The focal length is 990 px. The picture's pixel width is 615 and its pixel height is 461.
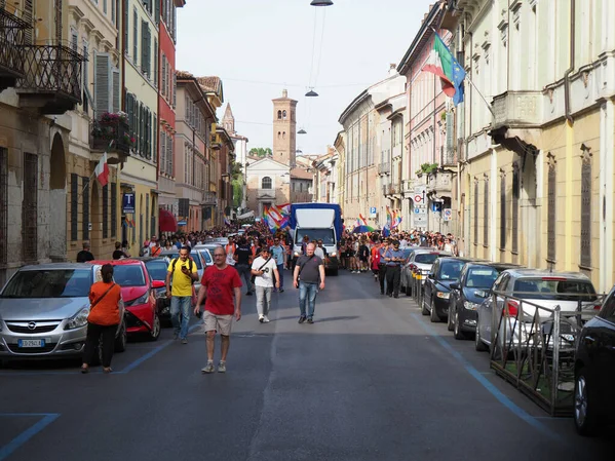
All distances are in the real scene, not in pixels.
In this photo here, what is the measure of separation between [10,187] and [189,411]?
13.2 m

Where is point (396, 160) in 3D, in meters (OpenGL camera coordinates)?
(6.93, 5.41, -77.12)

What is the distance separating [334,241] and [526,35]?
63.4 feet

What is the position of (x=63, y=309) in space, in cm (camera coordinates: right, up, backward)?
(-356, -115, -1448)

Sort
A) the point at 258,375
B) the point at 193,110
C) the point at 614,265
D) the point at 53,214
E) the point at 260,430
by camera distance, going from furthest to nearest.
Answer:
the point at 193,110, the point at 53,214, the point at 614,265, the point at 258,375, the point at 260,430

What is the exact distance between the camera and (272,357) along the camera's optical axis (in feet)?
50.0

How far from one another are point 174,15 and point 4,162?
34.9 meters

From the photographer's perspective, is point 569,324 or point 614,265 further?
point 614,265

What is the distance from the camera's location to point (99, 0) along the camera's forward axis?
31.9m

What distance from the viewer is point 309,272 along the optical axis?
21.3 meters

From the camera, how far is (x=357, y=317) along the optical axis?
2306 cm

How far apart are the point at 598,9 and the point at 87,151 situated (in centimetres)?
1642

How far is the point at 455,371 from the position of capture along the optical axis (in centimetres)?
1399

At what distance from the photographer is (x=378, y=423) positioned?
9.73 meters

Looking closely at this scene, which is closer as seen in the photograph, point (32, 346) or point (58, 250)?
point (32, 346)

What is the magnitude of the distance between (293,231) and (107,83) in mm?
17026

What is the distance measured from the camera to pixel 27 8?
23.1 metres

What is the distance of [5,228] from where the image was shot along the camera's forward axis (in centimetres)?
2168

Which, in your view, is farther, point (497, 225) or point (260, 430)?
point (497, 225)

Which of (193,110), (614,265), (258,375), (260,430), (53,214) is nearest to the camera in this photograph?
(260,430)

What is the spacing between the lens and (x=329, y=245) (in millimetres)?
45874

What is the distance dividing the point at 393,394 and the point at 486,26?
87.0 feet

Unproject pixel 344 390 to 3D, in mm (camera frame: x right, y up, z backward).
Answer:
(441, -1910, -11858)
